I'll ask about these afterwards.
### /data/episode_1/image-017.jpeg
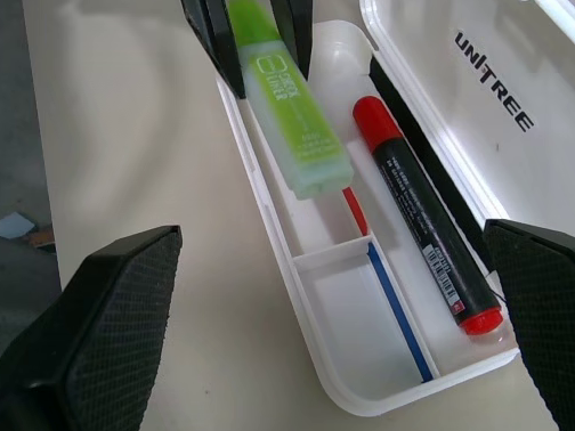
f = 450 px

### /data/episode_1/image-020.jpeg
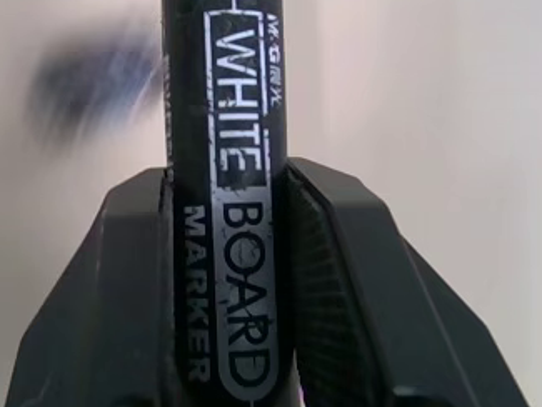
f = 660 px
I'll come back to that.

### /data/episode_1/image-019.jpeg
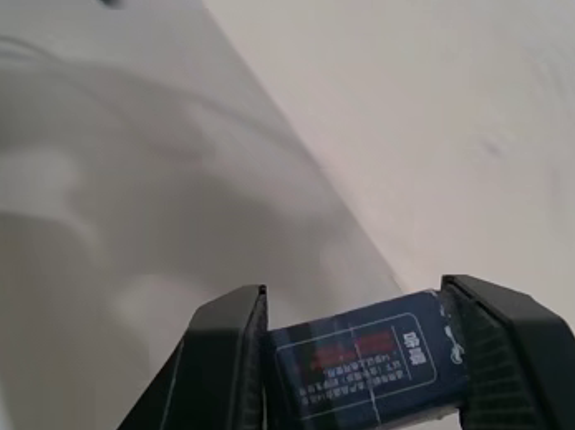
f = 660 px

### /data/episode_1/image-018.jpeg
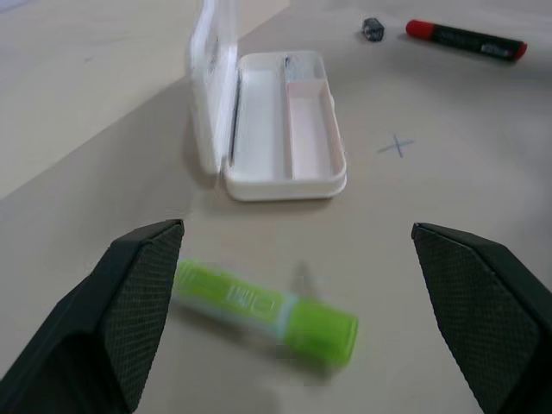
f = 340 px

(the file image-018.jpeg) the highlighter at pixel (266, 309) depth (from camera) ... 17.2 cm
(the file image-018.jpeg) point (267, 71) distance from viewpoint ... 36.7 cm
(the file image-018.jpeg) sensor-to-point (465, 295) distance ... 7.5 cm
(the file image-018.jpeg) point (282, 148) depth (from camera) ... 28.1 cm
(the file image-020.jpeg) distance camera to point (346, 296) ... 6.9 cm
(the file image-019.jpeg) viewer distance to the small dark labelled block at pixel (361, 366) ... 8.9 cm
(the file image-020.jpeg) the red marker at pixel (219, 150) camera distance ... 8.5 cm
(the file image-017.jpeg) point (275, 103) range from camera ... 17.3 cm
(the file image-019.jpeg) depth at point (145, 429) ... 6.6 cm
